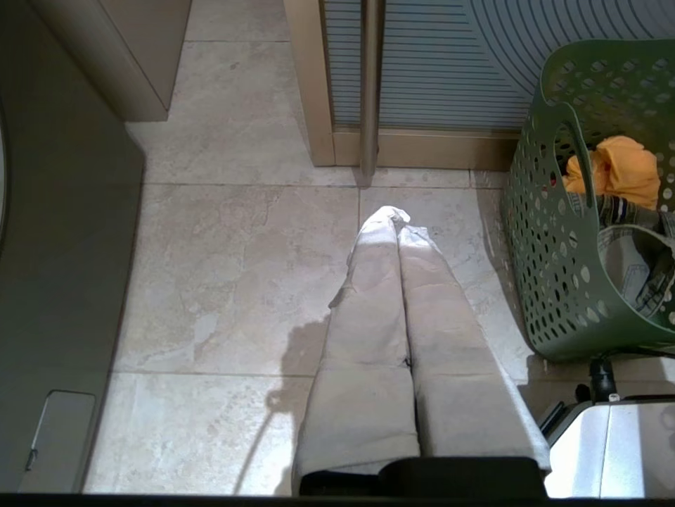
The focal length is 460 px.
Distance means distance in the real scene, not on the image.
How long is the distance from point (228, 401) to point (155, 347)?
0.161 meters

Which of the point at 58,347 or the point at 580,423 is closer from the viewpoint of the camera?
the point at 580,423

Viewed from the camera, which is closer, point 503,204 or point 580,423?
point 580,423

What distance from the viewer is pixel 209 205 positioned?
86.6 cm

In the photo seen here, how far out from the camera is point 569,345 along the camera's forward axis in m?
0.590

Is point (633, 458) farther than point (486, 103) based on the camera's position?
No

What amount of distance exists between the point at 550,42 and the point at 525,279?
1.068ft

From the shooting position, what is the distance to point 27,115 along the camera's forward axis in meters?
0.545

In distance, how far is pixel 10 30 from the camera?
52.5 centimetres

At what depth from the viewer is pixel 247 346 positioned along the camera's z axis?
2.517ft

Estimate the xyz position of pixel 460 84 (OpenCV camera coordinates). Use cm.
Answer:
(17.4, -23.8, 64.3)

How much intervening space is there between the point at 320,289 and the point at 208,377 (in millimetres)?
233

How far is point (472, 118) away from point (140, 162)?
23.32 inches

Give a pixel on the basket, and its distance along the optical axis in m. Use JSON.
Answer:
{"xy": [557, 282], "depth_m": 0.561}

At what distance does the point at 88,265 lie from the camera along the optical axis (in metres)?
0.674

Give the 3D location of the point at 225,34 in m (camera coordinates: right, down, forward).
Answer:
(-0.244, -0.476, 1.009)

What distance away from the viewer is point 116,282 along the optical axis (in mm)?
759

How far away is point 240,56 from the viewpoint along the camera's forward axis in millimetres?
984
